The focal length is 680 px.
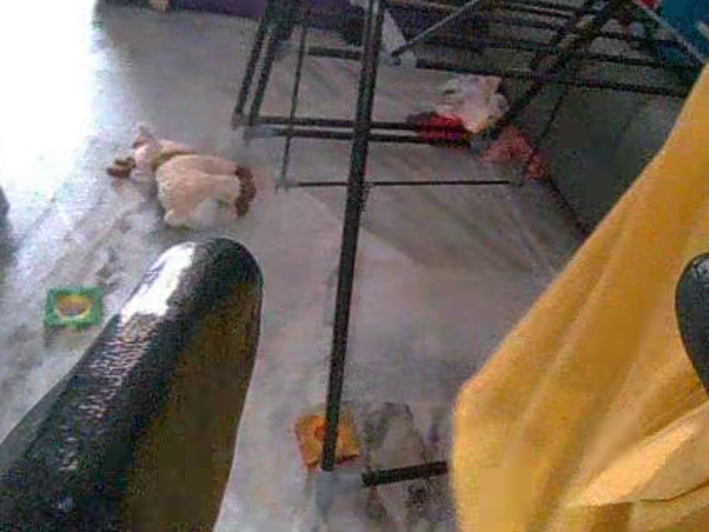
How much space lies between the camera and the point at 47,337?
3.144ft

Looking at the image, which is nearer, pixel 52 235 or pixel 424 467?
pixel 424 467

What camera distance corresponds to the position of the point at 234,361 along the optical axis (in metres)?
0.09

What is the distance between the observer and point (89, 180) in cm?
118.2

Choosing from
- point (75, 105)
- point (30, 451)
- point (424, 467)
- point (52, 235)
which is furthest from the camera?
point (75, 105)

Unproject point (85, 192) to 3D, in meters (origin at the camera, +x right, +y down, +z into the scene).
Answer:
(-0.437, -0.122, 1.162)

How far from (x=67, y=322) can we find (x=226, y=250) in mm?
959

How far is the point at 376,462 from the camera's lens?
3.016 feet

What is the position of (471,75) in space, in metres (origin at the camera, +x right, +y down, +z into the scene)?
(0.277, -0.451, 1.568)

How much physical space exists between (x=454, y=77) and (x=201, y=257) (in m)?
1.70

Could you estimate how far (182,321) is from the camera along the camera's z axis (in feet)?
0.26

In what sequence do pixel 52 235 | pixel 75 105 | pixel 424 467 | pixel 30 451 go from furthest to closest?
pixel 75 105, pixel 52 235, pixel 424 467, pixel 30 451

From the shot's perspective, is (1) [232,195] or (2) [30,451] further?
(1) [232,195]

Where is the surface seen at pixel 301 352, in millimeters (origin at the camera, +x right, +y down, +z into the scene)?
(-75, 127, 1017)

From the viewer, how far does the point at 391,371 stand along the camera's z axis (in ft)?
3.36

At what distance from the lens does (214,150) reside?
130.5 cm

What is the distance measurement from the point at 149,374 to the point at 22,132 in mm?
1310

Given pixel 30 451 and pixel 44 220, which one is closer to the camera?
pixel 30 451

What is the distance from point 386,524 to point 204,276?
0.84 m

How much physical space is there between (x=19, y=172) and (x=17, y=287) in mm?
254

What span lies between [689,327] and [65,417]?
0.272ft

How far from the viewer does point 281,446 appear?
0.91 meters

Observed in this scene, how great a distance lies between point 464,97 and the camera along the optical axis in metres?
1.51
